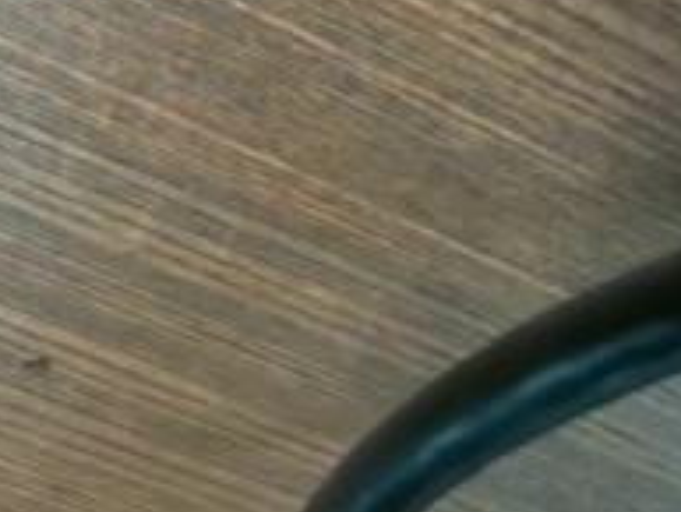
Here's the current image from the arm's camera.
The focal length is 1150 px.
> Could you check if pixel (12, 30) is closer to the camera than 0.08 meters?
No
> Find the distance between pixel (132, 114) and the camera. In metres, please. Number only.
0.125
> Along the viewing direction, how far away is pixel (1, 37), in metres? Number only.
0.120
